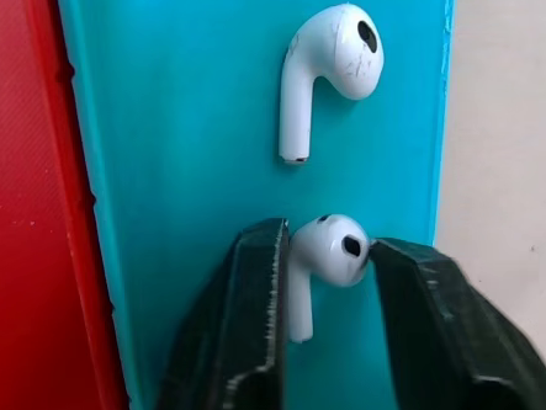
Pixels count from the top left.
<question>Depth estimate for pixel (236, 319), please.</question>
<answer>6.3 cm</answer>
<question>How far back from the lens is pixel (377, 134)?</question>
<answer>10.4 cm</answer>
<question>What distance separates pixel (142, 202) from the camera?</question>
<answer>8.9 cm</answer>
